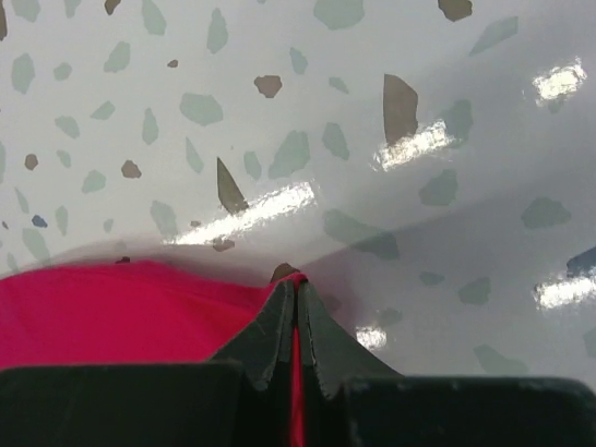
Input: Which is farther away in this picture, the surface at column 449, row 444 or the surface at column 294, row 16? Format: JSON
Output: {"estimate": "surface at column 294, row 16"}
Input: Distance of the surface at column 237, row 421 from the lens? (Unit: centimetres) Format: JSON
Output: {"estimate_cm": 3.9}
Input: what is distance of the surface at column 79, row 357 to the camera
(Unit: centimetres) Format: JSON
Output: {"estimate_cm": 24.0}
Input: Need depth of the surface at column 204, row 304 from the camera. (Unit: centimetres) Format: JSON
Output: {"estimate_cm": 19.6}
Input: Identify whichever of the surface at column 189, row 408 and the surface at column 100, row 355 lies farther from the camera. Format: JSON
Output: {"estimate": "surface at column 100, row 355"}
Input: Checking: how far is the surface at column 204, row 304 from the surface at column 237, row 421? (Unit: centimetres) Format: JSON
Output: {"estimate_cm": 16.3}
